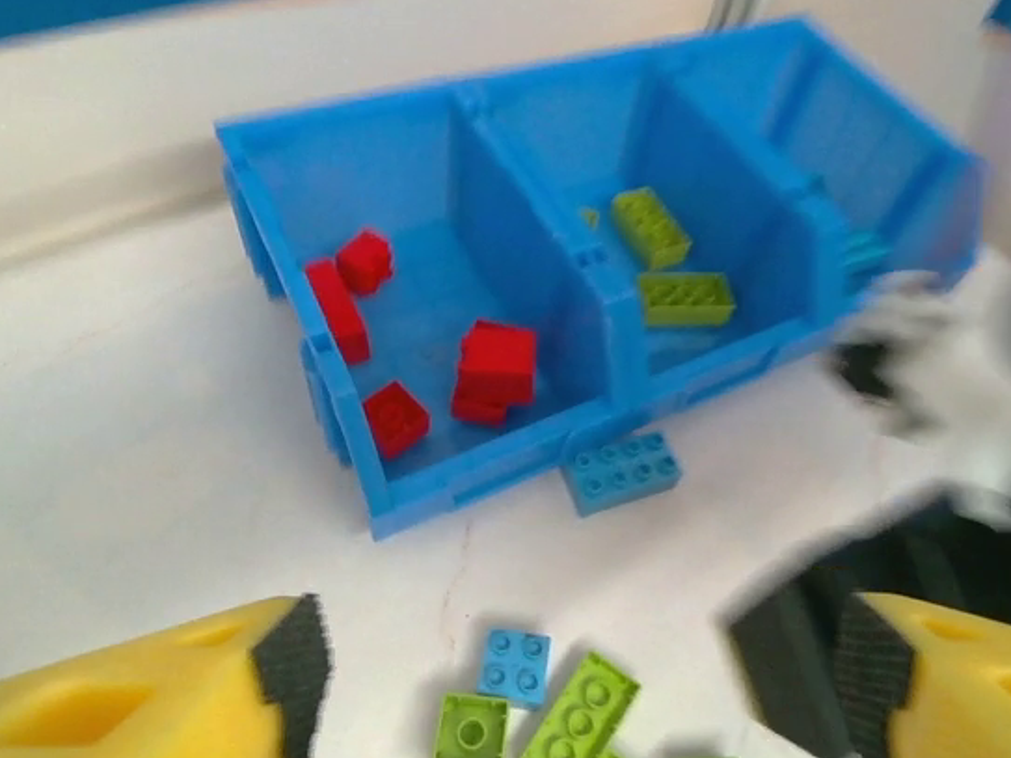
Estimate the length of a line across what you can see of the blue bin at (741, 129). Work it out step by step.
Real size ≈ 24.4 cm
Edge pixels: (551, 63), (695, 401)
Apparent size = √((695 − 551)² + (401 − 63)²) = 367 px
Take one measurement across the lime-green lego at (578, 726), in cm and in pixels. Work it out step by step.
Real size ≈ 3.1 cm
Edge pixels: (550, 710), (606, 743)
Apparent size = √((606 − 550)² + (743 − 710)²) = 65 px
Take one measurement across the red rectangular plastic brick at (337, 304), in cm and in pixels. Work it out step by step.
Real size ≈ 6.9 cm
Edge pixels: (319, 262), (362, 361)
Apparent size = √((362 − 319)² + (361 − 262)²) = 108 px
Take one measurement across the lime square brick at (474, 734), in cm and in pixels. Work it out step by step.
Real size ≈ 3.1 cm
Edge pixels: (438, 730), (505, 738)
Apparent size = √((505 − 438)² + (738 − 730)²) = 67 px
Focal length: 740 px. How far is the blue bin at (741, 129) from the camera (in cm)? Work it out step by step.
Distance = focal length × real size ÷ apparent size = 740 × 24.4 ÷ 367 = 49.2 cm
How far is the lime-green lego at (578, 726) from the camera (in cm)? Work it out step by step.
Distance = focal length × real size ÷ apparent size = 740 × 3.1 ÷ 65 = 35.3 cm
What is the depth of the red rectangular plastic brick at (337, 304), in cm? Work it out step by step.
Distance = focal length × real size ÷ apparent size = 740 × 6.9 ÷ 108 = 47.3 cm
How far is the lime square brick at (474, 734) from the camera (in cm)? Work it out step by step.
Distance = focal length × real size ÷ apparent size = 740 × 3.1 ÷ 67 = 34.2 cm
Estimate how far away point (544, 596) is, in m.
0.395
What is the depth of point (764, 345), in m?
0.450
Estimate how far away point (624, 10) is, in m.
0.686
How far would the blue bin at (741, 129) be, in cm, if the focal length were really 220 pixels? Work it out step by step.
Distance = focal length × real size ÷ apparent size = 220 × 24.4 ÷ 367 = 14.6 cm
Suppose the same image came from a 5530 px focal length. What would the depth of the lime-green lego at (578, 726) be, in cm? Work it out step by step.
Distance = focal length × real size ÷ apparent size = 5530 × 3.1 ÷ 65 = 263.7 cm
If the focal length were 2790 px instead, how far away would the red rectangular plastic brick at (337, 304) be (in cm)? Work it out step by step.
Distance = focal length × real size ÷ apparent size = 2790 × 6.9 ÷ 108 = 178.2 cm
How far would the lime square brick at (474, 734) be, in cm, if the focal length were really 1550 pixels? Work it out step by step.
Distance = focal length × real size ÷ apparent size = 1550 × 3.1 ÷ 67 = 71.7 cm
